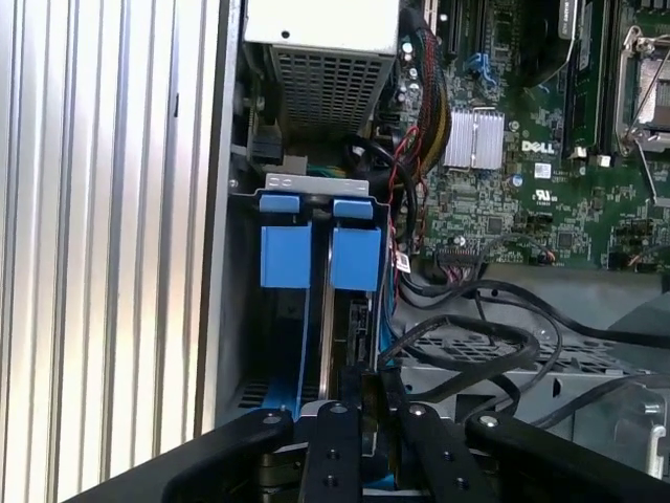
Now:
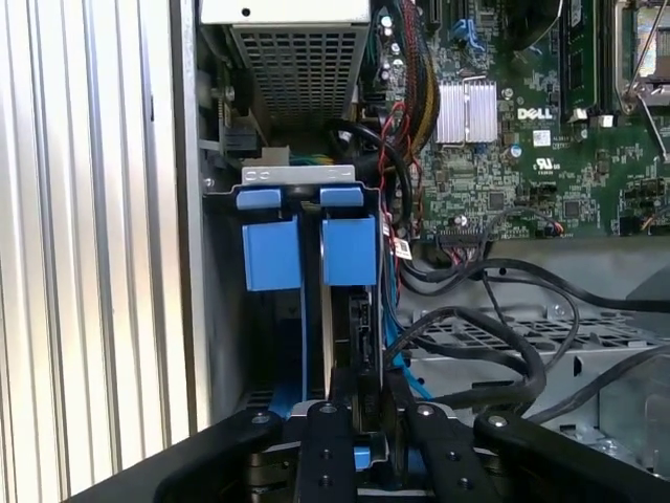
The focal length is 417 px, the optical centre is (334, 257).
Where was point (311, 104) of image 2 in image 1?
[330, 118]
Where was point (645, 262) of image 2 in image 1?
[629, 297]
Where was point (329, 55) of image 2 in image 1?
[354, 78]
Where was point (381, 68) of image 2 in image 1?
[398, 90]
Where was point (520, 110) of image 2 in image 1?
[525, 142]
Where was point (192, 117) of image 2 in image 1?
[227, 124]
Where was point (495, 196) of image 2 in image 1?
[494, 221]
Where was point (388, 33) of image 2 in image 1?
[408, 58]
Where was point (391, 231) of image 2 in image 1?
[393, 244]
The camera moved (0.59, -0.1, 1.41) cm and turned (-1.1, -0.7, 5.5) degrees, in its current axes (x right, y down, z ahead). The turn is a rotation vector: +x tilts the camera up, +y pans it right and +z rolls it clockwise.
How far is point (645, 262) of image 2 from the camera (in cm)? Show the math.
Same point in image 1: (629, 297)
Lens distortion: small
With the camera's turn undone = (629, 297) rotated by (1.1, 0.7, -5.5) degrees = (639, 260)
Parallax in x = 639 - 645 = -6 px, too small to triangulate
Depth ≈ 32.7 cm
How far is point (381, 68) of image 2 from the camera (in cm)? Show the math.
Same point in image 1: (398, 90)
Lens distortion: small
With the camera's turn undone = (398, 90) rotated by (1.1, 0.7, -5.5) degrees = (387, 75)
Parallax in y = 75 - 68 = 7 px, too small to triangulate
Depth ≈ 29.0 cm
